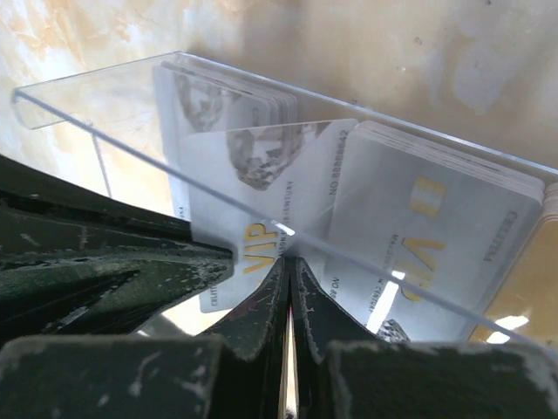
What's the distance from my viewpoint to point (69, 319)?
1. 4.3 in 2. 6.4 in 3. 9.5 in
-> 1
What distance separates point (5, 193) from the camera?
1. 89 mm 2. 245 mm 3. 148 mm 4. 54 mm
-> 1
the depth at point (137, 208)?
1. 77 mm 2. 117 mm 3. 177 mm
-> 2
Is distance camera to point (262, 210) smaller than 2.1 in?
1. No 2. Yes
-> 1
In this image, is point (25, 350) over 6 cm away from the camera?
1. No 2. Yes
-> 1
